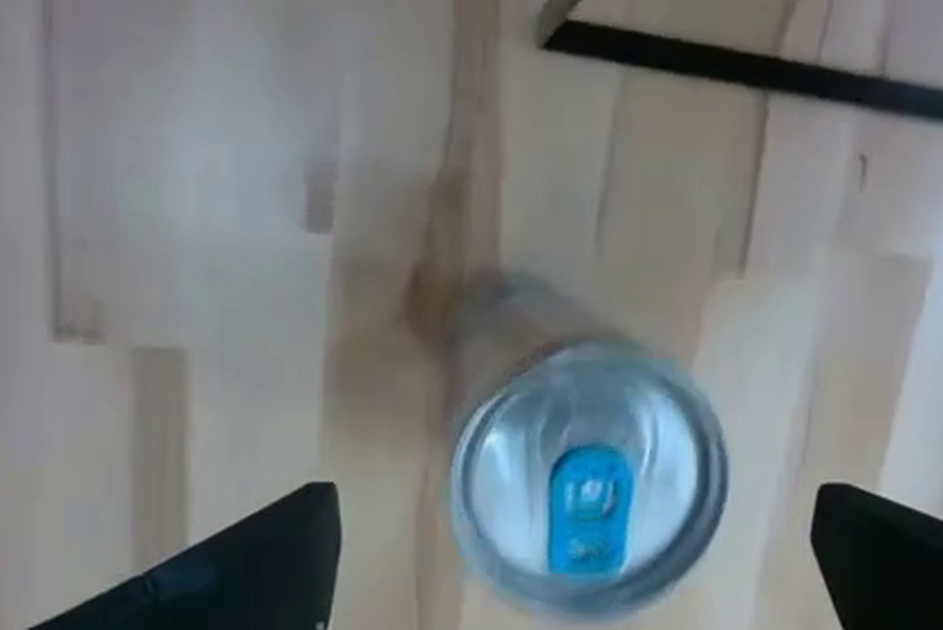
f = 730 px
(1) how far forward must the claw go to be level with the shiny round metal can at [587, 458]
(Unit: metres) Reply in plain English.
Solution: The axial distance from the jaws to the shiny round metal can at [587, 458] is 0.026 metres.
